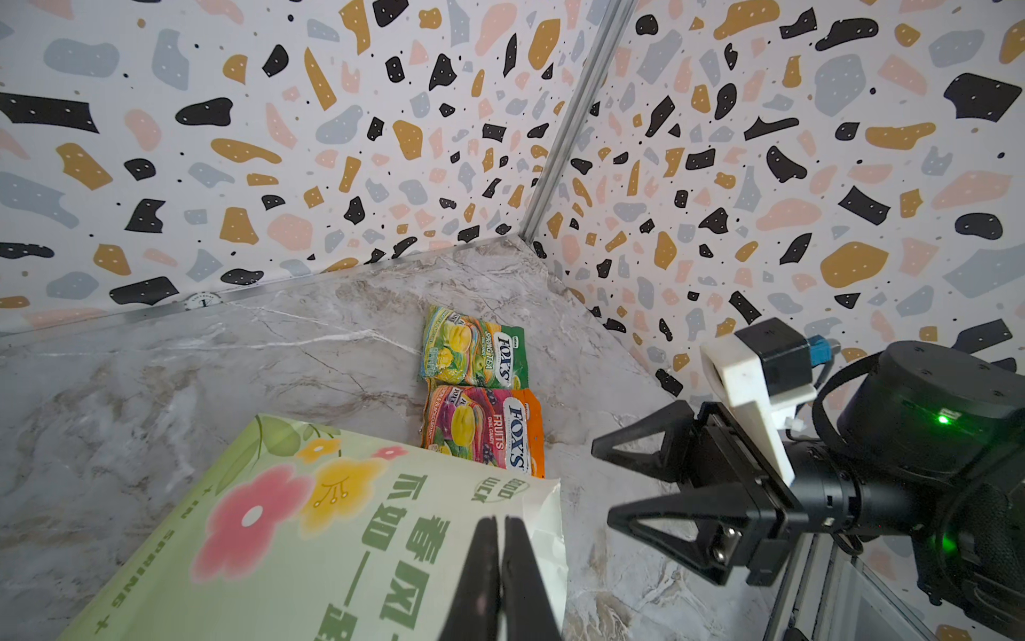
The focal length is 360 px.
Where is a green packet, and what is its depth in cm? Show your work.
Location: (475, 352)
Edge pixels: (423, 340), (526, 362)
Span in pixels = √((526 - 423)² + (362 - 340)²) = 105 px
Real span ≈ 16.0 cm
Depth = focal length × real span / span in pixels = 360 × 16.0 / 105 = 54.9 cm
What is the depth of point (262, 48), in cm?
35.0
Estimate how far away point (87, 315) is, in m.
0.402
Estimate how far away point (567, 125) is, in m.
0.683
